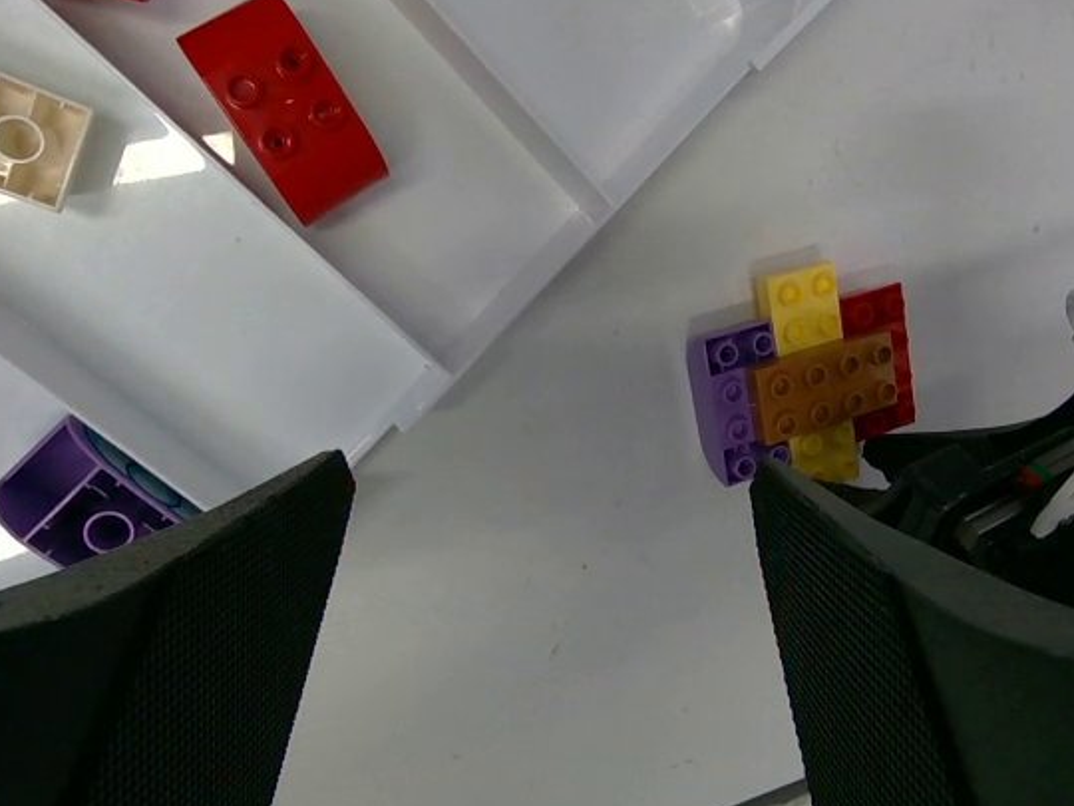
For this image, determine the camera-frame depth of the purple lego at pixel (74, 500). 22.3 centimeters from the camera.
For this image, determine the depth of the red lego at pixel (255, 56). 21.7 centimeters from the camera.
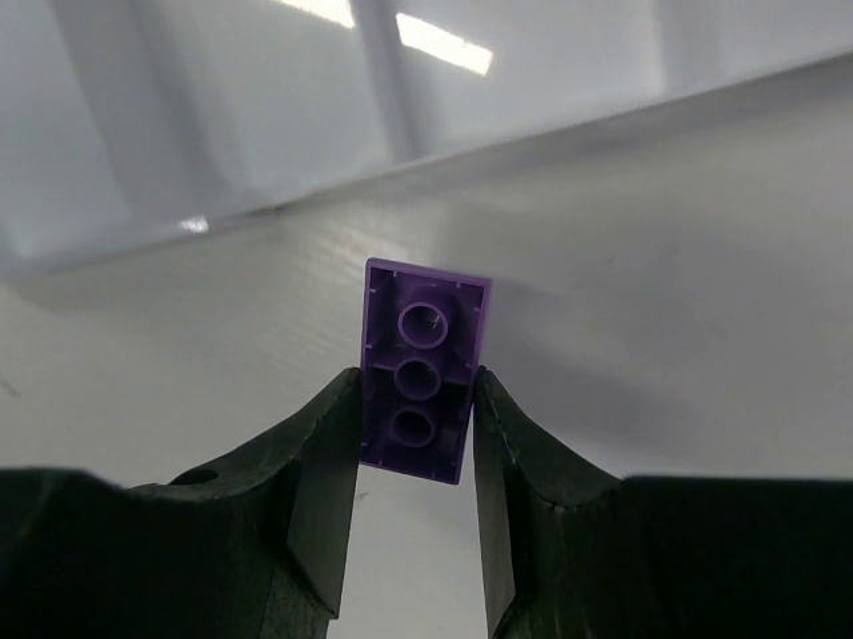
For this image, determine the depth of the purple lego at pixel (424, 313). 13.8 centimeters from the camera.
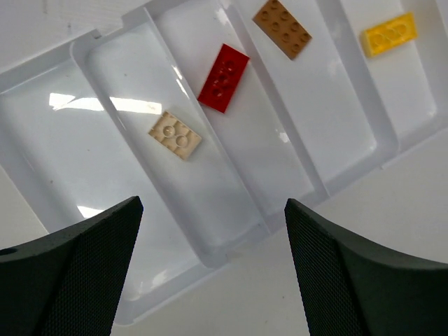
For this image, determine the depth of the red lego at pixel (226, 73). 28.3 centimeters from the camera.
